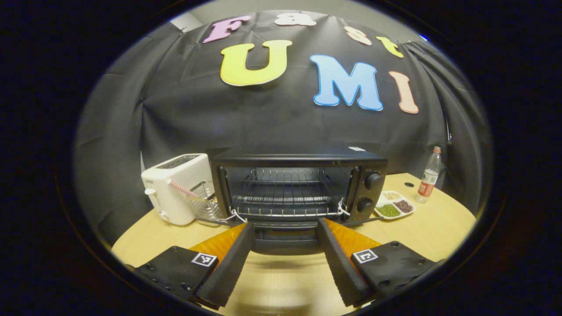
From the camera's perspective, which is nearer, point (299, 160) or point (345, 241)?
point (345, 241)

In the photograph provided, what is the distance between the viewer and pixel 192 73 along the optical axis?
0.485 m

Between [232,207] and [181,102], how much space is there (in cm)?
62.2

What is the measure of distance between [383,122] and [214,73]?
2.834 feet

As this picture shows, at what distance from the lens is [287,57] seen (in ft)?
1.590

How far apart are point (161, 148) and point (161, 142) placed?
35 mm

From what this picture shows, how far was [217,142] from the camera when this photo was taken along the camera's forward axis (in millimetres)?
565

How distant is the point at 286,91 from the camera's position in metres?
0.521

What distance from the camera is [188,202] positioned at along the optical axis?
30.0cm

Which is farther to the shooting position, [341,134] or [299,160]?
[341,134]

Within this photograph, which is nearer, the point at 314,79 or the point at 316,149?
the point at 316,149

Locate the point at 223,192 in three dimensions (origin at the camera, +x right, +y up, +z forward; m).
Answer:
(-0.123, -0.077, 0.278)

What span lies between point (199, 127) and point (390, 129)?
0.931 m

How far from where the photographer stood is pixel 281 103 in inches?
21.04

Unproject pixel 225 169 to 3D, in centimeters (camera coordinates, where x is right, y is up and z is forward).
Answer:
(-11.2, -1.9, 26.5)

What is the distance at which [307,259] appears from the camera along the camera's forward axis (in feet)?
0.701

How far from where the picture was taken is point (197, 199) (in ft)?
0.979

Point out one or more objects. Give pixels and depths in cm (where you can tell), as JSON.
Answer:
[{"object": "door handle", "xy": [286, 245]}, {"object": "plastic bottle", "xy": [429, 175]}, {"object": "white toaster", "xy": [175, 184], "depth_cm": 26.2}, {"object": "black electric oven", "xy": [298, 158], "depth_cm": 24.8}, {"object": "wire rack", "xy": [204, 204]}]
